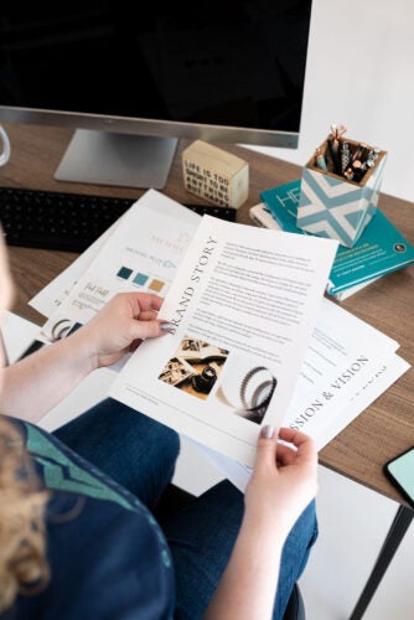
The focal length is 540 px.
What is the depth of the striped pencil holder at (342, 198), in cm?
75.4
